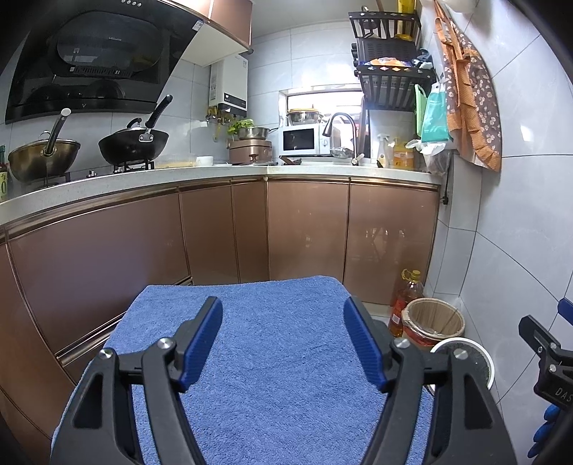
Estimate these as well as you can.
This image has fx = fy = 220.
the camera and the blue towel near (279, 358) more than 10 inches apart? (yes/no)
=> yes
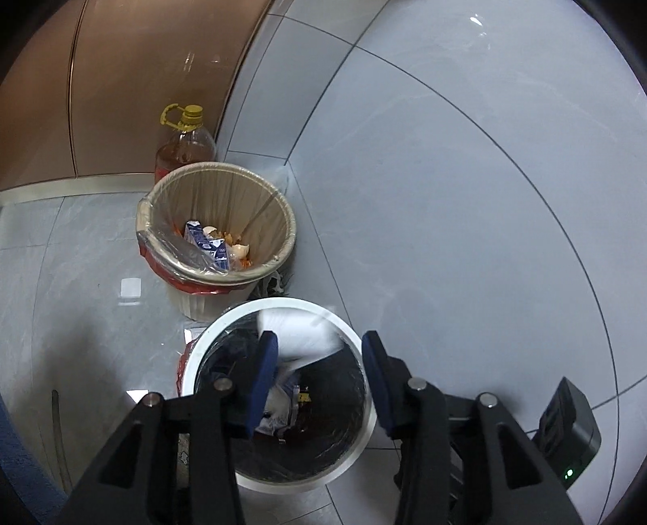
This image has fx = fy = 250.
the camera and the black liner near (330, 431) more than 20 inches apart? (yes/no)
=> no
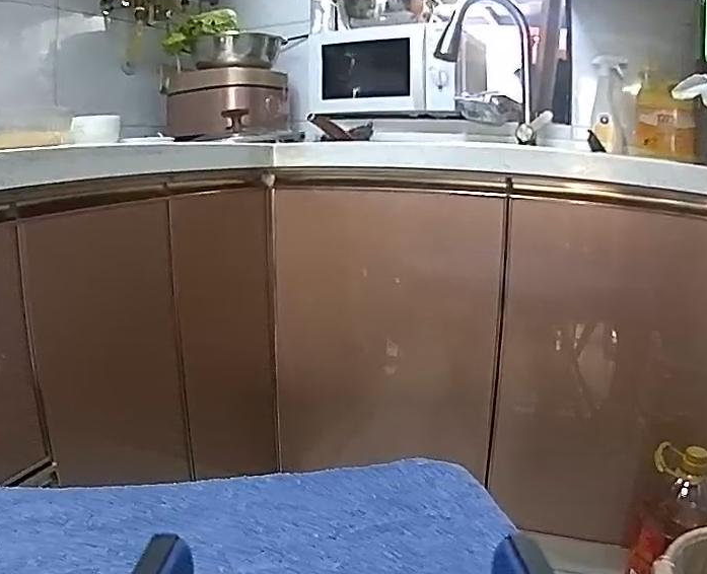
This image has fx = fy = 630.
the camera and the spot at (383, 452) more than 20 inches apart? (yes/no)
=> yes
